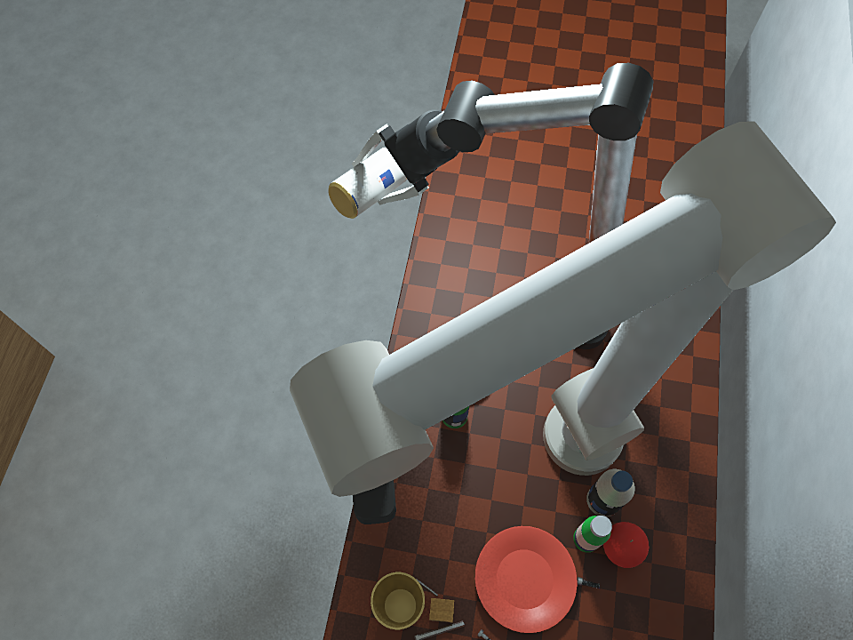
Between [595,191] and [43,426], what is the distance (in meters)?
1.879

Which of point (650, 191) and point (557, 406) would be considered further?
point (650, 191)

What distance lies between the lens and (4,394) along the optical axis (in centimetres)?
209.5

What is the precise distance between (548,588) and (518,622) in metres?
0.073

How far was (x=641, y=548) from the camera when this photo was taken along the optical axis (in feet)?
3.864

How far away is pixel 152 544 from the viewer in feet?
6.805

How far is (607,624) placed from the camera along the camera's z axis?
1187mm

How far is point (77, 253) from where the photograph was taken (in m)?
2.469

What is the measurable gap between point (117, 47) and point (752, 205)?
2.806 metres

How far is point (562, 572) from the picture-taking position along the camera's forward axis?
121.1cm

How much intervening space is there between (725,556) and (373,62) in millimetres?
2104

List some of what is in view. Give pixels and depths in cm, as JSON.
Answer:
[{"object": "bottle", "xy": [610, 492], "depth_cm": 116.0}, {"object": "plate", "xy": [526, 579], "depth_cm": 121.3}]

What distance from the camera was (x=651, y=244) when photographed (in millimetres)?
658

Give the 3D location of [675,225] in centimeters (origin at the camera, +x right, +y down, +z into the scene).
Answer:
(21.7, -8.3, 65.8)

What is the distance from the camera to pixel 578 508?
4.148 ft

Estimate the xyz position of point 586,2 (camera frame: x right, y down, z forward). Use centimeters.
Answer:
(37.5, -74.2, 176.1)

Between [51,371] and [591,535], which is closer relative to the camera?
[591,535]

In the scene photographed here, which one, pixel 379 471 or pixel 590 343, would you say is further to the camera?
pixel 590 343
